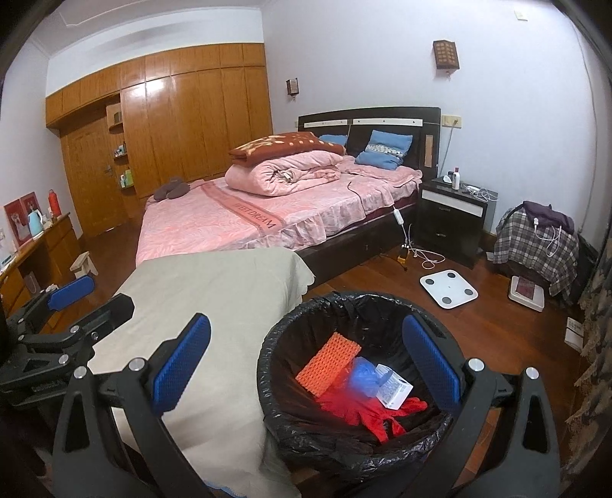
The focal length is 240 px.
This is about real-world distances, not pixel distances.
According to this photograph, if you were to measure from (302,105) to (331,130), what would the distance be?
2.367ft

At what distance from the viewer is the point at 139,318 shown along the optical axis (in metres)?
0.464

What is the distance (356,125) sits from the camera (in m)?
2.030

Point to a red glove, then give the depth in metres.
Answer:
[367,415], 0.336 metres

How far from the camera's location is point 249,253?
69.5 cm

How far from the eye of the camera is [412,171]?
5.315ft

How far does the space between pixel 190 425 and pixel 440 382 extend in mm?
361

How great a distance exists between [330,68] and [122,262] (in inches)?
120.63

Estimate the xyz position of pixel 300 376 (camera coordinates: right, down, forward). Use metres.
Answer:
(-0.012, 0.234, 0.394)

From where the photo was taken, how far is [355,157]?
2.140 metres

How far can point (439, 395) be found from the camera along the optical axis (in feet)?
0.241

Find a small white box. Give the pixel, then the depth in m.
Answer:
(394, 387), 0.344 m

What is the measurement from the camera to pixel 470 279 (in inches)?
46.59

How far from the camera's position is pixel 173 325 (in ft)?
1.458

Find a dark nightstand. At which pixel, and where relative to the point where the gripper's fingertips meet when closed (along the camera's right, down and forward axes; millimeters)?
[451,214], offset (917, -271, 1143)

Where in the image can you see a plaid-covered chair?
[536, 245]

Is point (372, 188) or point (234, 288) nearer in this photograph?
point (234, 288)

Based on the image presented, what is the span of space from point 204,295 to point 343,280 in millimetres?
940

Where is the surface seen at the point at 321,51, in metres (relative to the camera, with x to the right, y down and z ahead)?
(0.160, -2.312, 1.973)

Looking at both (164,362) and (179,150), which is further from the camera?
(179,150)

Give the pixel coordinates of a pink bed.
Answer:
(267, 214)

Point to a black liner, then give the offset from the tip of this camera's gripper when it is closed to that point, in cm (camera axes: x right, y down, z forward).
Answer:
(267, 367), offset (-6.0, 13.7, 18.7)
